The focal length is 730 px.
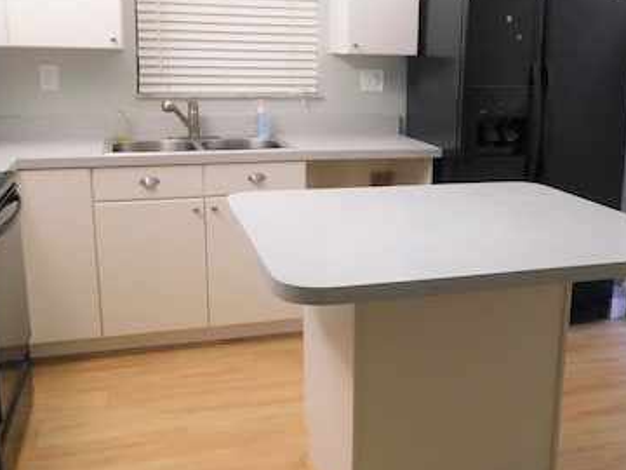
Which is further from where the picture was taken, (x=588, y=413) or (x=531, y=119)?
(x=531, y=119)

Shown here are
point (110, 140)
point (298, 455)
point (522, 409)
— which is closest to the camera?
point (522, 409)

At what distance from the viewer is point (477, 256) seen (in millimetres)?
1617

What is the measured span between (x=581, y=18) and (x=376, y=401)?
224 centimetres

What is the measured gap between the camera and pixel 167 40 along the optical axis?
3.62 meters

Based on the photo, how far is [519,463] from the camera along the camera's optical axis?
2.04 m

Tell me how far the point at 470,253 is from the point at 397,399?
47 centimetres

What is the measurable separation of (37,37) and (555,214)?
2.28 metres

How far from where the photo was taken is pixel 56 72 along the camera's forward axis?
3519 mm

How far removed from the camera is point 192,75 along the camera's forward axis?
3679mm

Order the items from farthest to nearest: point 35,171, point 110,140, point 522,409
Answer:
1. point 110,140
2. point 35,171
3. point 522,409

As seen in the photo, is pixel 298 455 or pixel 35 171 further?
pixel 35 171

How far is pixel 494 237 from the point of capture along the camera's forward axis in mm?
1771

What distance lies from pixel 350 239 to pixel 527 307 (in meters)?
0.55

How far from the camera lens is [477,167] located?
10.7ft

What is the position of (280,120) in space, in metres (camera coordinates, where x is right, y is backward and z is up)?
(-0.16, -3.79, 0.59)

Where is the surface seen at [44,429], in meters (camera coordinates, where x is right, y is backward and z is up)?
(-0.93, -2.72, -0.68)

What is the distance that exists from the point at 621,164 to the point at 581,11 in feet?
2.50

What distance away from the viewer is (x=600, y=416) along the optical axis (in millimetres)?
2706

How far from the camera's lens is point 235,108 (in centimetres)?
374

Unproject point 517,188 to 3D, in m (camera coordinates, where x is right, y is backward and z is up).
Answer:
(0.68, -2.37, 0.15)

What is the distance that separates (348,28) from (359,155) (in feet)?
2.10

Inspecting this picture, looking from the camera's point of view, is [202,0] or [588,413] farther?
[202,0]
